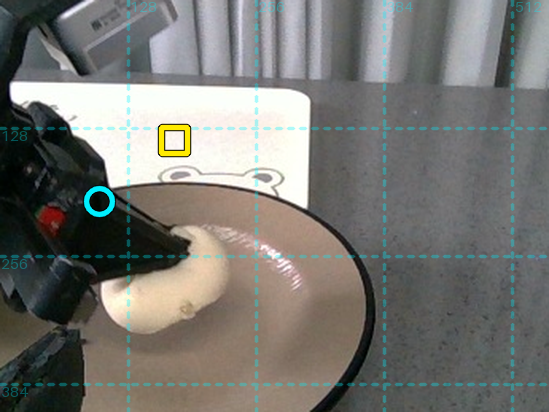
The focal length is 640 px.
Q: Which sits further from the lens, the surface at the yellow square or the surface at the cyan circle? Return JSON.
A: {"value": "surface at the yellow square"}
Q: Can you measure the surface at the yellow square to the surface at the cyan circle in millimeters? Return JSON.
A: {"value_mm": 314}
